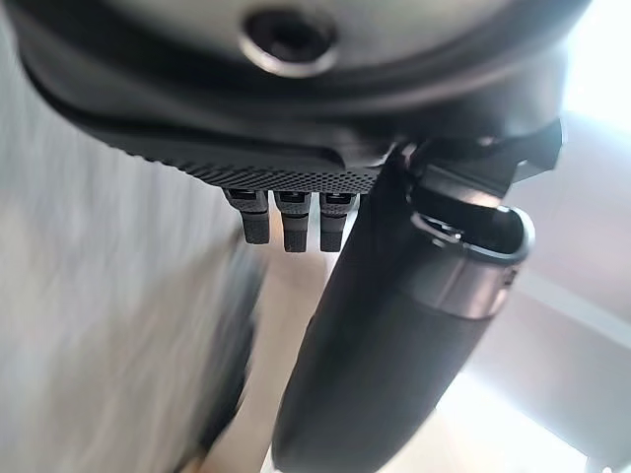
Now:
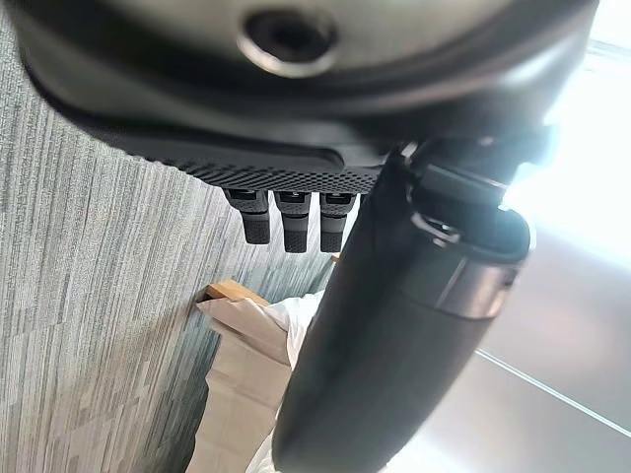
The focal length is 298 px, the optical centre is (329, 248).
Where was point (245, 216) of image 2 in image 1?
on the gripper
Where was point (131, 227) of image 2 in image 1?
hidden
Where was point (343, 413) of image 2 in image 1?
on the gripper
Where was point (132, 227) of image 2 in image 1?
hidden
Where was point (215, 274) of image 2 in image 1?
hidden
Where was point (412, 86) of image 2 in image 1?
on the gripper
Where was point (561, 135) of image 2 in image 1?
moved
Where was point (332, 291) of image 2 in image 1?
on the gripper
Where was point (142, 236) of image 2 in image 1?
hidden
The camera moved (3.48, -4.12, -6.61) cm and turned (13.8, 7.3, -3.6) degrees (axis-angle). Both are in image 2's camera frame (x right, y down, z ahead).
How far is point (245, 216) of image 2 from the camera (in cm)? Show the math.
Same point in image 1: it moves with the camera, so can't triangulate
Estimated depth ≈ 17.0 cm
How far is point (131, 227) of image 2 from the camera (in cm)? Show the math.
Same point in image 1: hidden, so can't triangulate
Estimated depth ≈ 70.0 cm
